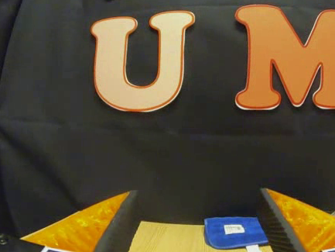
The surface at x=206, y=190 sits 657mm from the camera.
The camera is separated from the surface at x=85, y=13 by 684mm.
The distance from the camera to the folded blue towel at x=233, y=232 is 584mm.
The estimated depth of the surface at x=136, y=97 from the camera is 668mm.
Out of the surface at x=124, y=138 and the surface at x=273, y=56, the one further from the camera is the surface at x=124, y=138.
The photo places the surface at x=210, y=211 at a depth of 664mm.
